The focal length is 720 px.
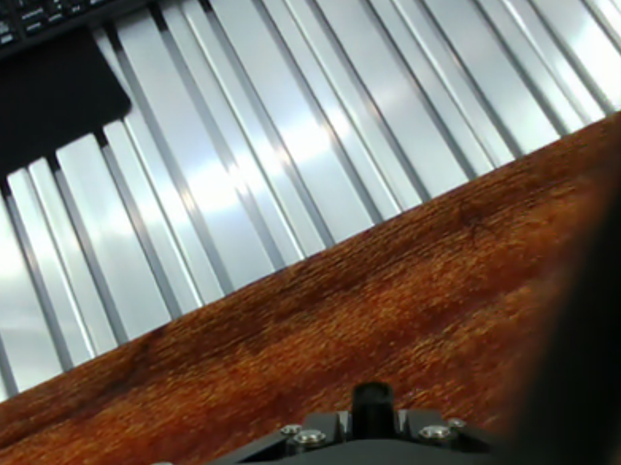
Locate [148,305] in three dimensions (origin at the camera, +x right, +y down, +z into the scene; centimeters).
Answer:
(-11.5, 5.2, 52.7)

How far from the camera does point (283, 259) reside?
1.733ft

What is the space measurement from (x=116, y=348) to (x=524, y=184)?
317 millimetres

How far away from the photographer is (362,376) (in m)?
0.49

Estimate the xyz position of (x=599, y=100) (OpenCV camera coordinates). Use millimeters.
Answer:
(226, -103, 545)

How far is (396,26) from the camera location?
59.1 cm

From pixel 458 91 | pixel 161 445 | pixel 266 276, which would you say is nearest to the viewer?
pixel 161 445

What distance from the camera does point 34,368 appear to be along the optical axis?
52.1cm

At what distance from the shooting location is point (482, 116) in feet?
1.81

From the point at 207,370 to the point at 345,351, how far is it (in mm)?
96

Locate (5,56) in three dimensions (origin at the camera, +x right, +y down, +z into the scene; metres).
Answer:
(-0.240, -0.140, 0.598)

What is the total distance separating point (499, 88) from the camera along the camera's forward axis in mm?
560

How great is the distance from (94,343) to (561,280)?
0.33 meters

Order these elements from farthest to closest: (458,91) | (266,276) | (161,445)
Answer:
(458,91) → (266,276) → (161,445)

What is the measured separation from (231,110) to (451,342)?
0.826ft

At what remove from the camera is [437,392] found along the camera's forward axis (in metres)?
0.48

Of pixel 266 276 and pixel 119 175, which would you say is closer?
pixel 266 276

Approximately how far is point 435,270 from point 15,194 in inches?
12.77

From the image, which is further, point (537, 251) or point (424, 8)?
point (424, 8)

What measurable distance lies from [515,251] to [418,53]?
0.18 meters

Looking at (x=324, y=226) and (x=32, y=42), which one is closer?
(x=324, y=226)

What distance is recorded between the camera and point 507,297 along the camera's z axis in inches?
19.56

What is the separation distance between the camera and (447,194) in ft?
1.74
